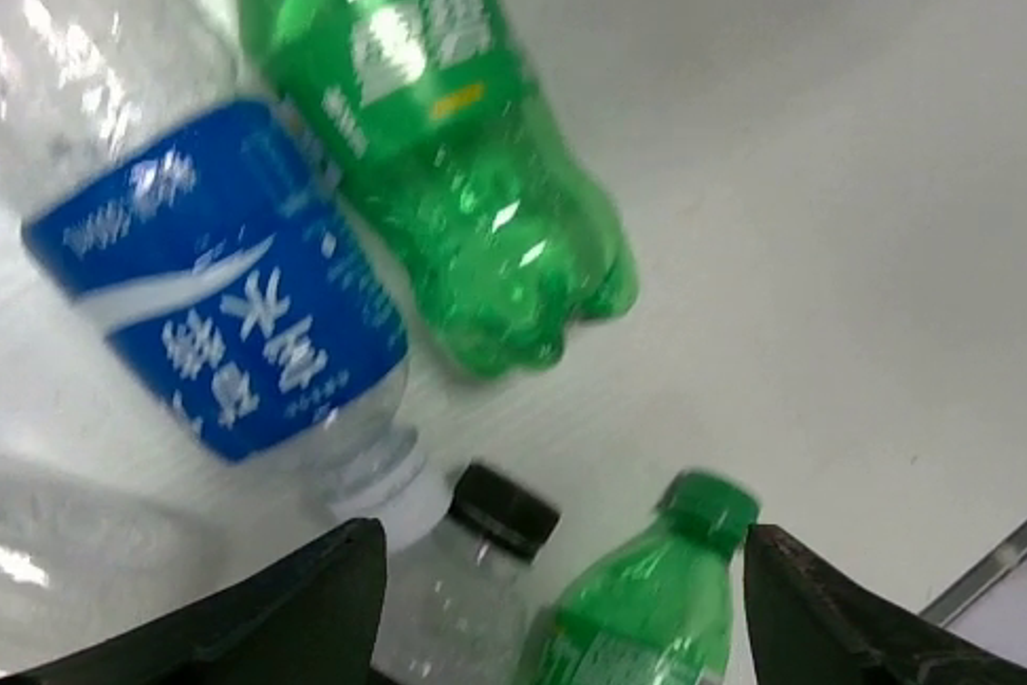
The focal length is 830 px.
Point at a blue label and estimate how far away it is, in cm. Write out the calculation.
Location: (210, 258)
Edges: (137, 157), (308, 426)
Size in the image = sqrt((308 - 137)^2 + (426 - 157)^2) = 319 px
Actual size ≈ 6.6 cm
Distance = focal length * actual size / size in the image = 830 * 6.6 / 319 = 17.2 cm
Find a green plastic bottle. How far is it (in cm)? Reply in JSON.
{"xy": [628, 681], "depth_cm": 25.2}
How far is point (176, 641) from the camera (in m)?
0.089
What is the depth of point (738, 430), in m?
0.311
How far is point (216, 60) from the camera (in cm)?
22.1
